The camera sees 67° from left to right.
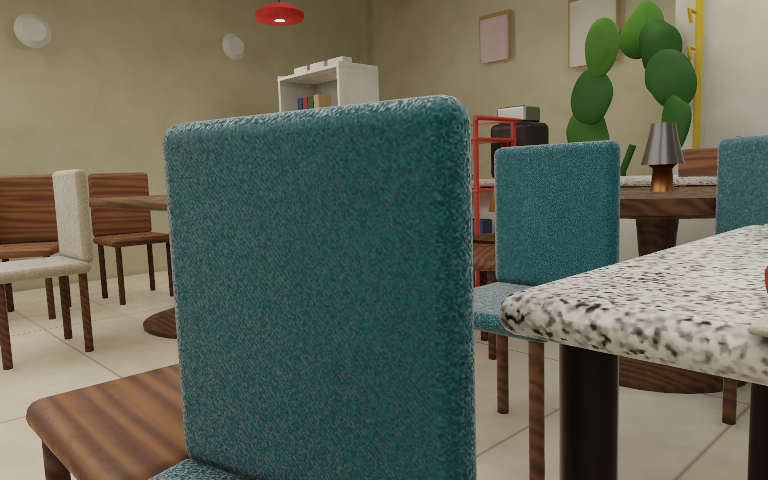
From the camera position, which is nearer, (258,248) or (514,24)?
(258,248)

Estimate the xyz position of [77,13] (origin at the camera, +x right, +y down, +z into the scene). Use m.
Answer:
(-2.745, -2.029, 5.247)

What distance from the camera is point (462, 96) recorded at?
666.4 centimetres

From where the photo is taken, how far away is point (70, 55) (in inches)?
205.80

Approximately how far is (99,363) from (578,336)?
9.555 feet

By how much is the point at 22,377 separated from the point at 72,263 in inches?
24.00

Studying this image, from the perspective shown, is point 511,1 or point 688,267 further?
point 511,1

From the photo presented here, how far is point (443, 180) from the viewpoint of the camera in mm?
595

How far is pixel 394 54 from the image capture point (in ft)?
24.163

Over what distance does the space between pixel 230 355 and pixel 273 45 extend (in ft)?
21.057

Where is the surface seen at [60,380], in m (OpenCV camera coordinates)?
(-1.499, 0.651, 2.715)

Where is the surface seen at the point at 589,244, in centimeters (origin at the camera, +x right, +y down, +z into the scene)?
(65.7, 1.4, 187.4)

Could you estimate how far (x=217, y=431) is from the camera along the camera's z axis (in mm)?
814

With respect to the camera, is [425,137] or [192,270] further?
[192,270]

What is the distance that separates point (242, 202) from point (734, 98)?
4370mm

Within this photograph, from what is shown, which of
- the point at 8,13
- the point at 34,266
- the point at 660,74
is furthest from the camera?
the point at 8,13

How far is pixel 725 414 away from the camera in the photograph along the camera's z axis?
2024mm

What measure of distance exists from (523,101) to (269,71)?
9.323 ft

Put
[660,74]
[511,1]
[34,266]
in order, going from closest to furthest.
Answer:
1. [34,266]
2. [660,74]
3. [511,1]

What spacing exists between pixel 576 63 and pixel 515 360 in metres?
3.776

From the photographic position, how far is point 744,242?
39.97 inches

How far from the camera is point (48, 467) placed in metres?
1.120

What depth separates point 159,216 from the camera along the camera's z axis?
5.865m
